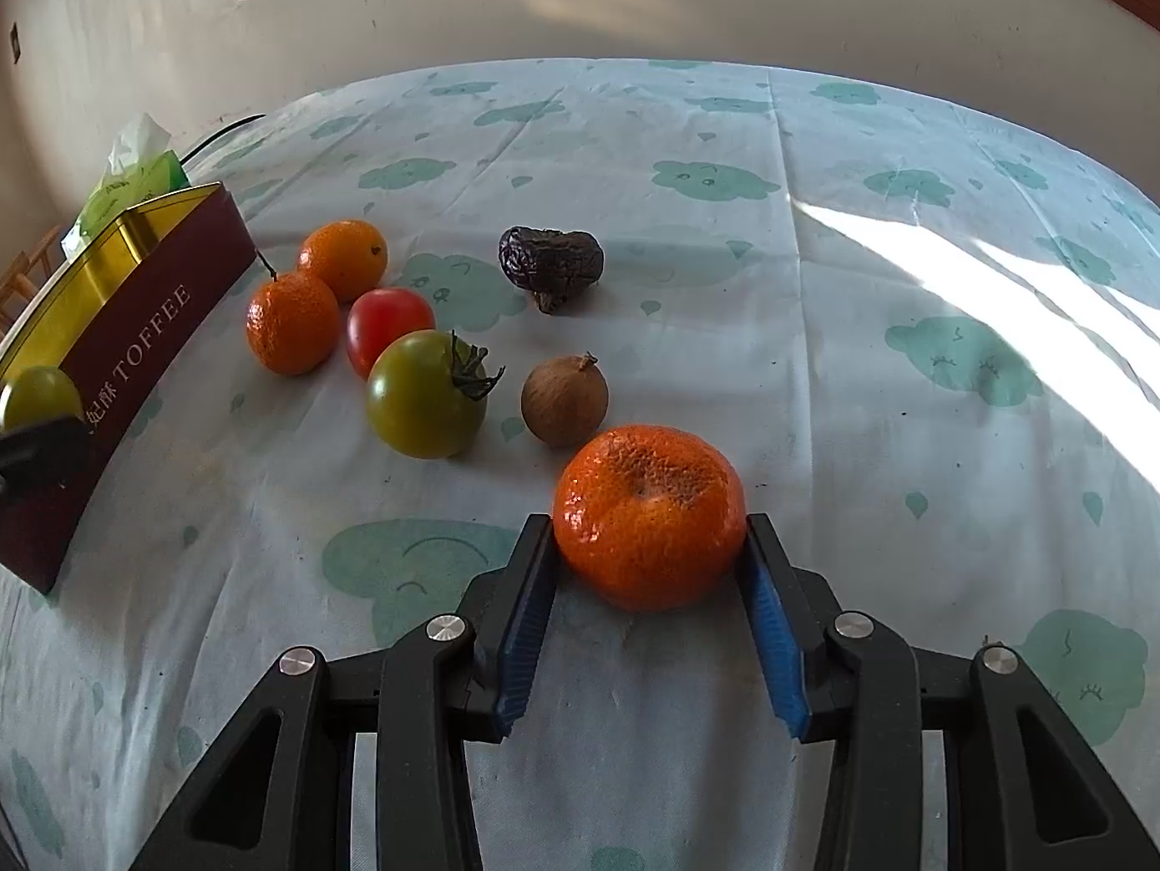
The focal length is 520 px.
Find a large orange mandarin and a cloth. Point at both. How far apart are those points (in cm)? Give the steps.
Large orange mandarin: pixel (650, 503), depth ≈ 9.9 cm
Cloth: pixel (993, 405), depth ≈ 15.3 cm
Offset across the image ≈ 12.5 cm
Depth offset = 15.3 − 9.9 = 5.4 cm
Straight-line distance = √(offset across the image² + depth offset²) = √(12.5² + 5.4²) = 13.6 cm
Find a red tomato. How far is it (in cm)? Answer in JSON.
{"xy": [381, 315], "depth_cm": 14.8}
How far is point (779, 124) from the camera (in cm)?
30.4
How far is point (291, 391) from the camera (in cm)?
16.2
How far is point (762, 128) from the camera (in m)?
0.299
